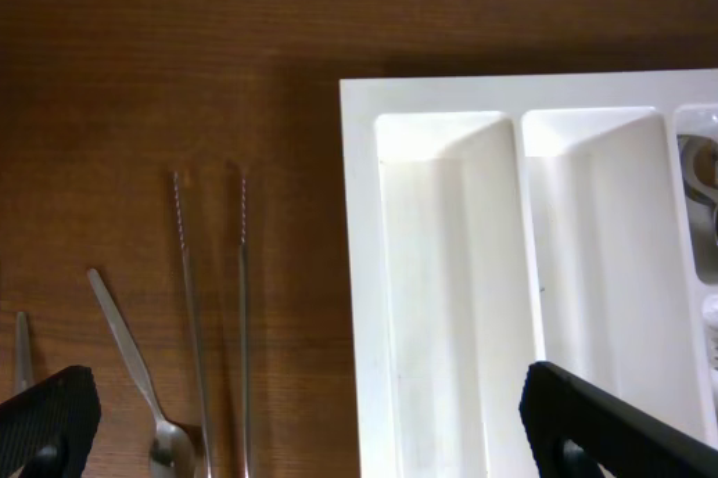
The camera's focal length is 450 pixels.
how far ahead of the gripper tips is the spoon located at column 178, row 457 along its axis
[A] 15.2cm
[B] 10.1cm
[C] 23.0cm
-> B
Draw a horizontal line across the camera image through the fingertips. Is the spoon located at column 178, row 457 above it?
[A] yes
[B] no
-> B
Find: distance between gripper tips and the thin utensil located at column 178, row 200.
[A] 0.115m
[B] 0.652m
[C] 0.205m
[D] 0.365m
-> C
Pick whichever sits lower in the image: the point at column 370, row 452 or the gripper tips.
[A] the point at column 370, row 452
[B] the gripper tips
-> A
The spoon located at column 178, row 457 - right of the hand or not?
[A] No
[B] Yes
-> A
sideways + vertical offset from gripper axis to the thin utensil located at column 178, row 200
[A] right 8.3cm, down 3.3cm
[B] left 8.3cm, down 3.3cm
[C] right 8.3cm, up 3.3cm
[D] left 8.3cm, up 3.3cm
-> B
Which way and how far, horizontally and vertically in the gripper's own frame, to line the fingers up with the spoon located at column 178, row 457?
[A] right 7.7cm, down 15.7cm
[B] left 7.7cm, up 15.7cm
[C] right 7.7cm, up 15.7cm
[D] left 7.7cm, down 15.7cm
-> D
